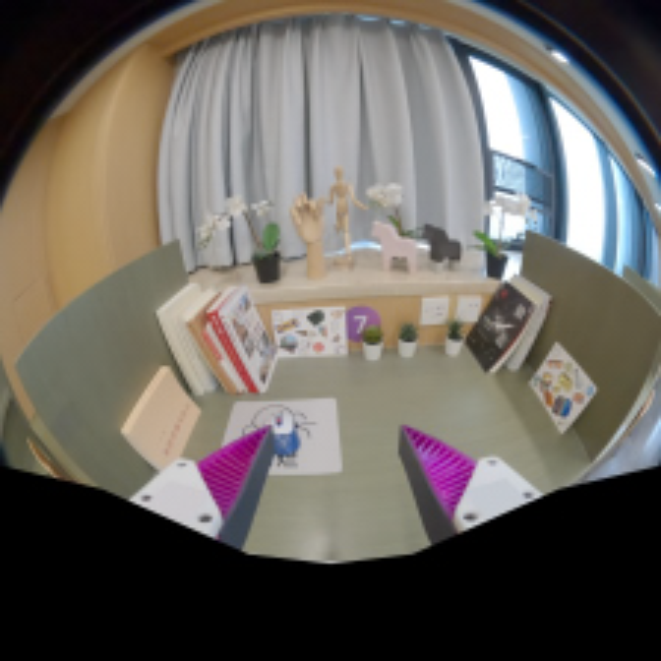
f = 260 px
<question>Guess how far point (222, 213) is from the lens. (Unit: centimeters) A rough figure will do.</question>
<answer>About 61 centimeters.</answer>
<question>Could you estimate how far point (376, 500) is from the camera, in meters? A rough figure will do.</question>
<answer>About 0.38 meters.</answer>
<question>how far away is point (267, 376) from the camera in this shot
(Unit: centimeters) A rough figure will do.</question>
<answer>About 67 centimeters.</answer>
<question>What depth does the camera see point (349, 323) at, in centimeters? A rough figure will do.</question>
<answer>About 74 centimeters.</answer>
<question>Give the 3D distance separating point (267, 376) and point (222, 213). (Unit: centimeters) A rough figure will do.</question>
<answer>About 46 centimeters.</answer>
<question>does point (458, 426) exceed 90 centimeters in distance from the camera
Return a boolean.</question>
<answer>False</answer>
